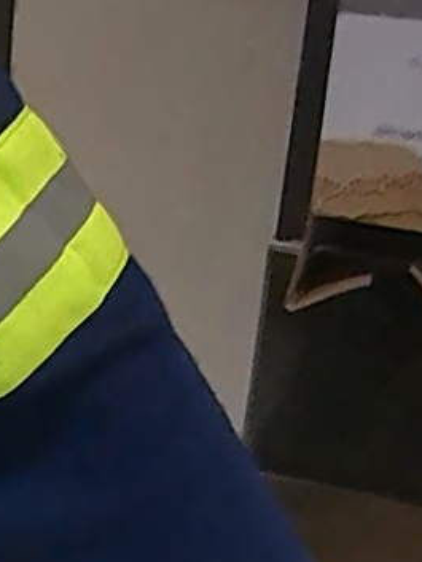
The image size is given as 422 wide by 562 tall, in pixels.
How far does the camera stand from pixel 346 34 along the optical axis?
0.558 meters

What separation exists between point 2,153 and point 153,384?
0.078 m

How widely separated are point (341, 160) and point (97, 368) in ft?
1.191

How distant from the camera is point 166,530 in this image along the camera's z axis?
0.252m

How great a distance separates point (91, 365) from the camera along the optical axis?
10.06 inches

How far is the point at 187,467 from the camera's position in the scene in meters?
0.257

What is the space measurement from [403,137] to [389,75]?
0.040 metres

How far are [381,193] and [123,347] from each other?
0.354 metres

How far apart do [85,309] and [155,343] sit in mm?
30

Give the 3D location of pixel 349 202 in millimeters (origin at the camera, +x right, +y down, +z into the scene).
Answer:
(92, -51, 587)

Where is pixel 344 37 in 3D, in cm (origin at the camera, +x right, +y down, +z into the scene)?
(8.3, -15.1, 55.8)

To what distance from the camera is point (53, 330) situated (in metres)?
0.230

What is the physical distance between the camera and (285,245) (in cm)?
70.6

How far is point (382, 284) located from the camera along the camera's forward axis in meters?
0.764

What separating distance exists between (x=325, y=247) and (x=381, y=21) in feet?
0.790

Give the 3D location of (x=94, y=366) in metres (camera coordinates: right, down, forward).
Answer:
(-0.033, 0.025, 0.256)

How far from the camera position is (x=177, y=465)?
0.841 ft

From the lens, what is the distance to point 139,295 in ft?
0.861
